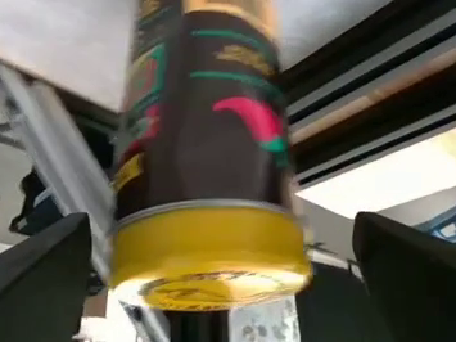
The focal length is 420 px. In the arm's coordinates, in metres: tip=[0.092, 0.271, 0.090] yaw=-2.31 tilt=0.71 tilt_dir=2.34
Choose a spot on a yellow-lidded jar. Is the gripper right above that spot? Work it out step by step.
Yellow-lidded jar: at (199, 118)
Spot straight below the gripper: (227, 229)
Gap right in the picture ≈ -0.008 m
Gap up in the picture ≈ 0.022 m
Picture right, in the arm's axes = (cos(yaw), sin(yaw)) = (cos(-2.31), sin(-2.31)) = (-0.674, -0.739)
Picture up, in the arm's axes = (-sin(yaw), cos(yaw)) = (0.739, -0.674)
Move = gap right × picture right + gap up × picture up = -0.008 × (-0.674, -0.739) + 0.022 × (0.739, -0.674) = (0.022, -0.009) m
New position = tip + move = (0.092, 0.271) + (0.022, -0.009) = (0.114, 0.262) m
Length of the move = √(0.022² + (-0.009)²) = 0.024 m
Lined up (within 0.02 m)? 0.024 ≥ 0.02, so no
